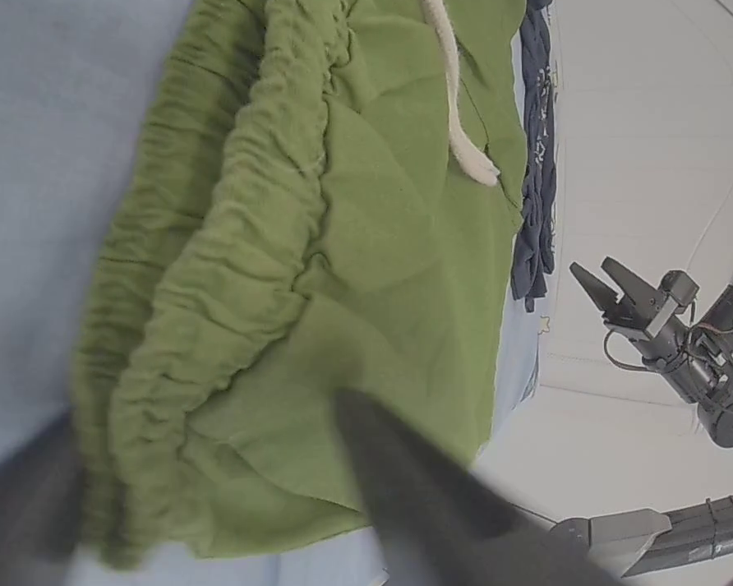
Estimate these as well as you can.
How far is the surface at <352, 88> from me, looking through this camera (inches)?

4.4 in.

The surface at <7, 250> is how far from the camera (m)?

0.058 m.

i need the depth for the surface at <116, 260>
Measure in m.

0.075 m.

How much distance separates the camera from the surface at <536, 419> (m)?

1.061 m.

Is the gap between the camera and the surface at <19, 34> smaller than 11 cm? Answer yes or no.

Yes.

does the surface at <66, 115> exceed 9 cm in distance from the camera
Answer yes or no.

No.

